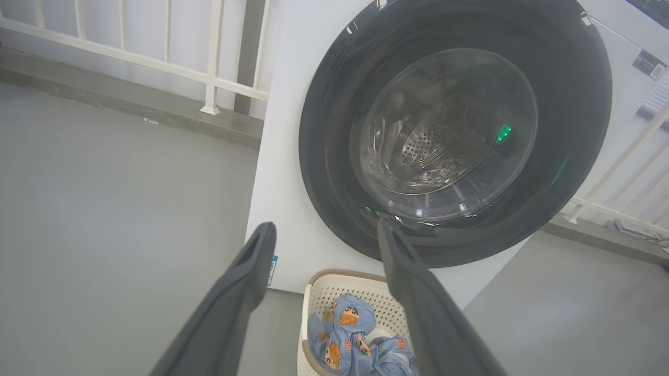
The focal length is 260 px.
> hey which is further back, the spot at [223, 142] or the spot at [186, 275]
The spot at [223, 142]
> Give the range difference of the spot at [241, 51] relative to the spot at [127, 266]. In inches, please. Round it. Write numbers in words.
Eighteen inches
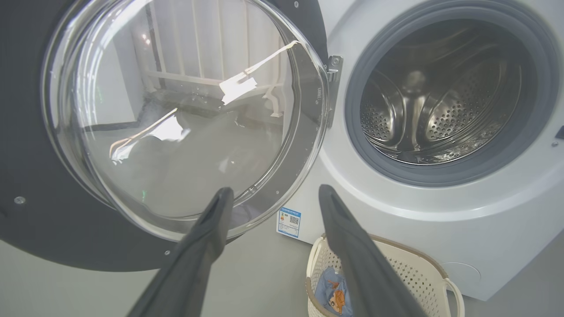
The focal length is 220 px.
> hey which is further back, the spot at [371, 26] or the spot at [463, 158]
The spot at [463, 158]
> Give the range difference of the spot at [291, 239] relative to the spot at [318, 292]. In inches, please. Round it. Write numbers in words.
Six inches
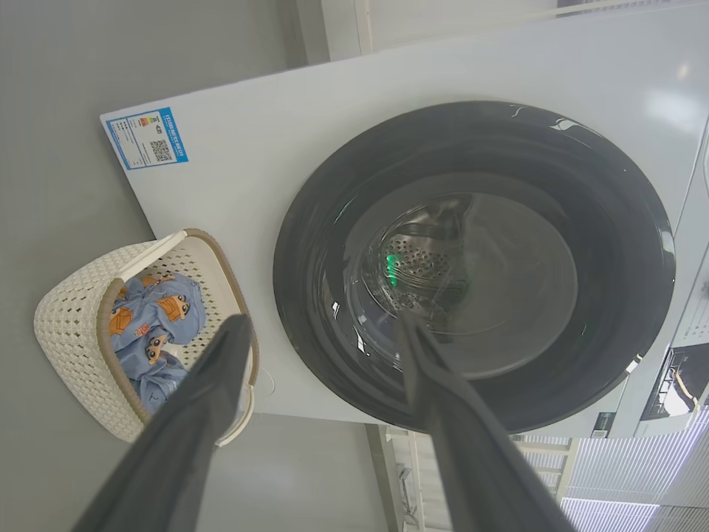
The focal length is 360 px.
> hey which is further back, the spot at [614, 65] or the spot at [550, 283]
The spot at [550, 283]
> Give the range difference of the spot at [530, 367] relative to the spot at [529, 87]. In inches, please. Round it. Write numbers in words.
Seven inches
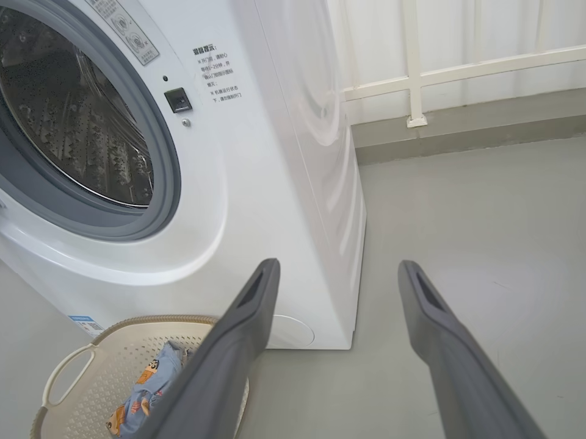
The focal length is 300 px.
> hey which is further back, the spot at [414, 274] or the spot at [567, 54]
The spot at [567, 54]
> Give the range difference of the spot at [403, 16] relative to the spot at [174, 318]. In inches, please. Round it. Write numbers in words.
Fourteen inches
